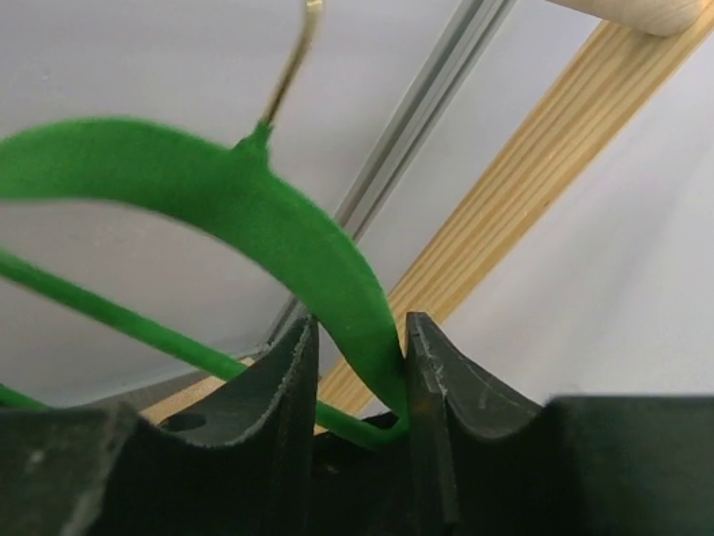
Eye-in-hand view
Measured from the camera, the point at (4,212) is 36.7 centimetres away.
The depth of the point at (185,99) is 37.2 centimetres.
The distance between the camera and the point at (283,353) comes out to 11.4 centimetres.
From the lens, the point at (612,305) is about 42.9 centimetres away.
